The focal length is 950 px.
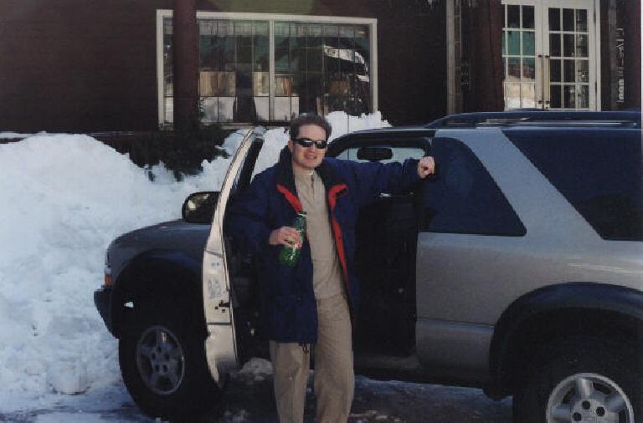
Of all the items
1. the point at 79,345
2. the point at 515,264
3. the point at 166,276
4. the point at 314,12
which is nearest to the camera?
the point at 515,264

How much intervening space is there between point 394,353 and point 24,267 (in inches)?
203

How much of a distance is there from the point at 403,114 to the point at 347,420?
10464 millimetres

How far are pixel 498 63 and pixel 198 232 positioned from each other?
9.00 meters

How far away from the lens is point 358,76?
15.7 m

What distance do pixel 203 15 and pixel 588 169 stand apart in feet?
36.7

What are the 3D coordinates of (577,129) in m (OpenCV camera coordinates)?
(1.24, -0.40, 4.61)

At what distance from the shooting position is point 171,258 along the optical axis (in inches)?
228

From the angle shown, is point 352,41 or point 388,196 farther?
point 352,41

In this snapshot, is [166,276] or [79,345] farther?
[79,345]

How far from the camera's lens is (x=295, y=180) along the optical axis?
4.69 metres

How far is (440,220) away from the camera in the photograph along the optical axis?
4805 mm

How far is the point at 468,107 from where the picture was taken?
15086 millimetres

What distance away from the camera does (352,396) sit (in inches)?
187

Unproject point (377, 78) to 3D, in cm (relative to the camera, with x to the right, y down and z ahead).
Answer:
(91, -218, 1555)

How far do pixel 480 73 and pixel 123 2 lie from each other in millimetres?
5493

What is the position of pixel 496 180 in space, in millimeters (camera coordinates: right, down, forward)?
(866, -156, 4703)

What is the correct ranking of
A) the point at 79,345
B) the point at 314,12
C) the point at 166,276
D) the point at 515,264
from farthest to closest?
the point at 314,12 > the point at 79,345 > the point at 166,276 > the point at 515,264

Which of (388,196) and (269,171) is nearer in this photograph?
(269,171)

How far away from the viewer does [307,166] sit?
464 cm

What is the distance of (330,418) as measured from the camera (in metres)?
4.69

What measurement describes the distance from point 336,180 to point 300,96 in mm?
10876

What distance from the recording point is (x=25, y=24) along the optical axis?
14.2 meters
